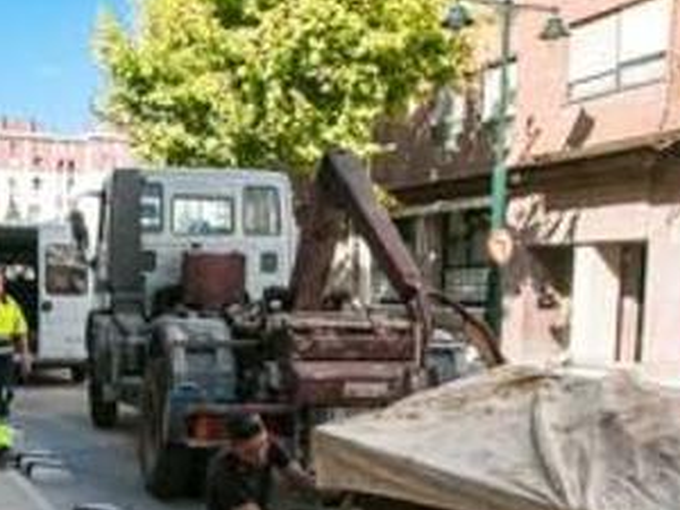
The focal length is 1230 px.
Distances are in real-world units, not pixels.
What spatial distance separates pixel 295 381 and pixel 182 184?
16.7 ft

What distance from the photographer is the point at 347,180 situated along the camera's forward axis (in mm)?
9224

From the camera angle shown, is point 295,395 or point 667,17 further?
point 667,17

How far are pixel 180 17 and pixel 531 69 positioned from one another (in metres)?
7.05

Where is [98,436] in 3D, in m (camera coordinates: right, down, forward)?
(-2.60, 1.96, 13.12)

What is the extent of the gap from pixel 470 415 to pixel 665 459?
1174mm

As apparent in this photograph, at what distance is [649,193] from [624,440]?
1876 centimetres

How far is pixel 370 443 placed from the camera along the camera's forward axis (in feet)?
16.8

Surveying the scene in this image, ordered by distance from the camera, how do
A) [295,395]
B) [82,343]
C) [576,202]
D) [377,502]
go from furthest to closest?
[576,202] > [82,343] > [295,395] > [377,502]

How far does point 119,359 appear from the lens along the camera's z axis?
1144cm

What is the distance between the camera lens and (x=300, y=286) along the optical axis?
31.9 ft

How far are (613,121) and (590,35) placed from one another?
6.32 ft

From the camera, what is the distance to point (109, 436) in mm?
13167

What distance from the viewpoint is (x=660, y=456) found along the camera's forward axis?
161 inches

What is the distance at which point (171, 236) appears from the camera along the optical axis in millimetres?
12516

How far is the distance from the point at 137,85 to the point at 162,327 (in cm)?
1627

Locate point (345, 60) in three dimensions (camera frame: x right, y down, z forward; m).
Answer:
(0.04, -3.55, 23.40)

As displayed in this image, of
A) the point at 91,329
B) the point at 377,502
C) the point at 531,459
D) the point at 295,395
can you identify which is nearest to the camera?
the point at 531,459

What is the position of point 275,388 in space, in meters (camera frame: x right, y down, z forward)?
(-0.44, 0.91, 8.43)

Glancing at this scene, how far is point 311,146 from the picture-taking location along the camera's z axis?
76.7 feet

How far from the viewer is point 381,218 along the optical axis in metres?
9.14

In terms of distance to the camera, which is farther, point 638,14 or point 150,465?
point 638,14
